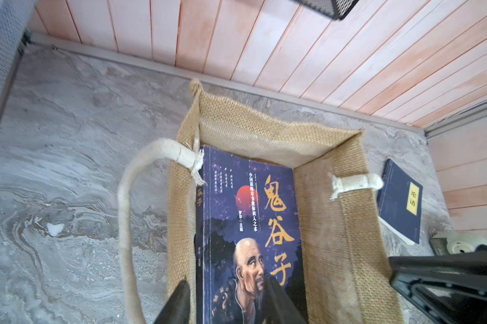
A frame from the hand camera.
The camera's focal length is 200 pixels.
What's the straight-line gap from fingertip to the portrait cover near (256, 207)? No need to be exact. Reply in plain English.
Distance from the claw tips to the portrait cover near (256, 207) is estimated at 15cm.
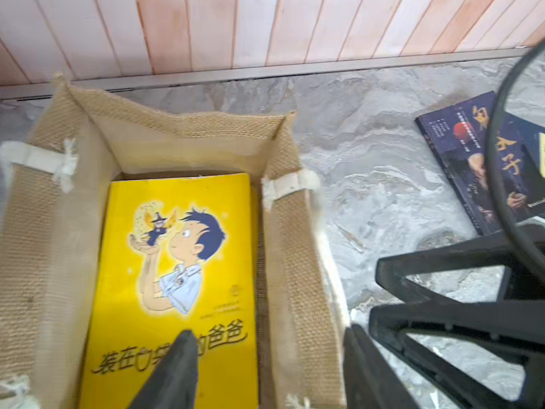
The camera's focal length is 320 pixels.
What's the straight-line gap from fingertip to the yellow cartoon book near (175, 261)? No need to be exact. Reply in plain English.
Distance from the claw tips to the yellow cartoon book near (175, 261) is estimated at 23cm.
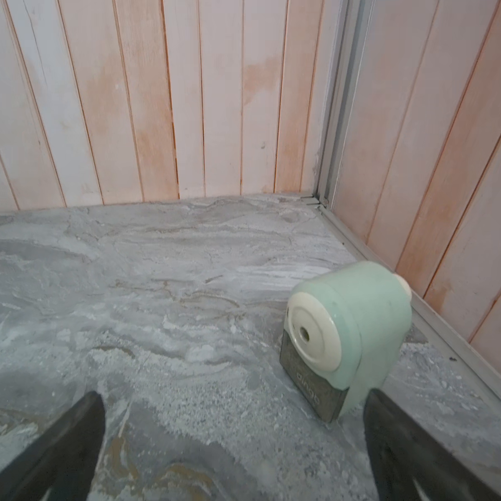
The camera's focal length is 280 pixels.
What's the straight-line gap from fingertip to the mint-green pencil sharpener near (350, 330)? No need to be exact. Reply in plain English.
Distance from the claw tips to the mint-green pencil sharpener near (350, 330) is estimated at 8cm.
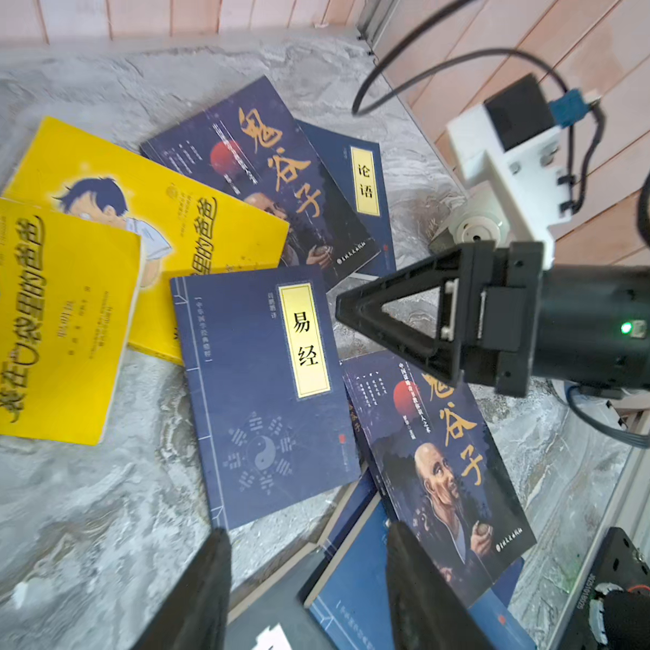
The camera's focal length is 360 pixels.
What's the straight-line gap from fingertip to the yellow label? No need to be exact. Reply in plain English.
Distance from the claw tips to the yellow label is estimated at 23cm.
